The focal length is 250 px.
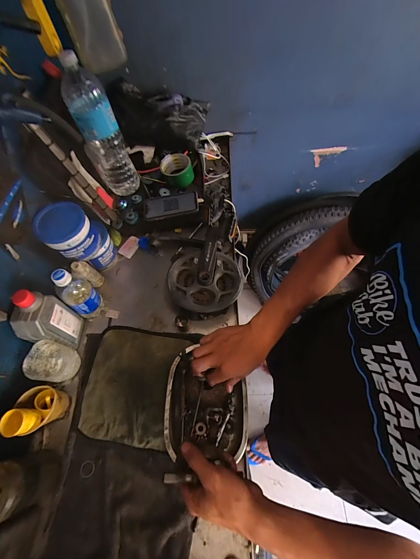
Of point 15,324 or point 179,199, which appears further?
point 179,199

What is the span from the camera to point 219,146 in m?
0.87

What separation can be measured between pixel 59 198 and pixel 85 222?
91 millimetres

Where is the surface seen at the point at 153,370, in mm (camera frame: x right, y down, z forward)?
(-122, 198, 534)

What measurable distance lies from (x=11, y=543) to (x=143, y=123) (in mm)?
911

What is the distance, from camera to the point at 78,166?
0.61m

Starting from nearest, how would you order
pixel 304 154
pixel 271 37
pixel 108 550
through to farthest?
pixel 108 550, pixel 271 37, pixel 304 154

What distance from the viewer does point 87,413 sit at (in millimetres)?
499

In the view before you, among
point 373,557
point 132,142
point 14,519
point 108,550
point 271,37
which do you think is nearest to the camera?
point 373,557

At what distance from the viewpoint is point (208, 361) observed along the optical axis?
16.56 inches

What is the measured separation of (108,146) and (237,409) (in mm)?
687

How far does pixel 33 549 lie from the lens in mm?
410

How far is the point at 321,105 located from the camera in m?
0.75

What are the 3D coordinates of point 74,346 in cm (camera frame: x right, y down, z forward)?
(-30.3, 15.1, 55.2)

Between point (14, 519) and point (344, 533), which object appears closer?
point (344, 533)

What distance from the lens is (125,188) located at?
2.306 feet

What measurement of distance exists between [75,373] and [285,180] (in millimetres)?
1022

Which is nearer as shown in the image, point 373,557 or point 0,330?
point 373,557

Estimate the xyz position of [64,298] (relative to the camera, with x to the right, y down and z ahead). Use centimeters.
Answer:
(-30.1, 3.8, 50.9)

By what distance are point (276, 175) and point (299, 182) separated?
12.2cm

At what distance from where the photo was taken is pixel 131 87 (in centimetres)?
73.0

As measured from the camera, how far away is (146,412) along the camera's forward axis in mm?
486

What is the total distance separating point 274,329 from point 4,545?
0.51 meters
